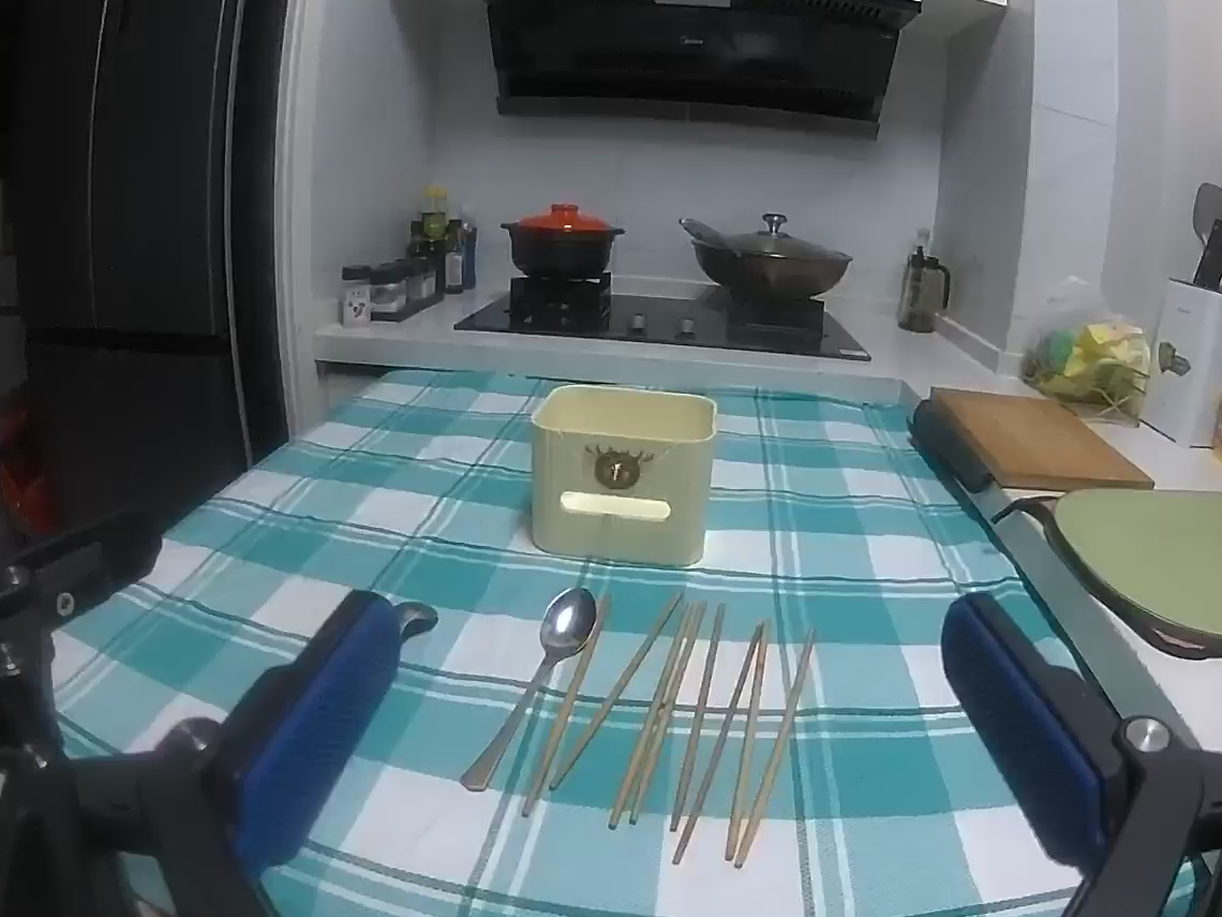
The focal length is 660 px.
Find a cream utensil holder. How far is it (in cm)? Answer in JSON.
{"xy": [622, 462], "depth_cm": 55.4}
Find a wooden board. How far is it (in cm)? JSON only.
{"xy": [1032, 443], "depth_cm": 71.8}
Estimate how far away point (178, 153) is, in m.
0.914
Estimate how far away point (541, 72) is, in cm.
131.0
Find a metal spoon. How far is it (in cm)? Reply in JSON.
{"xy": [568, 618], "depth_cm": 47.4}
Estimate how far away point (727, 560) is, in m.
0.603
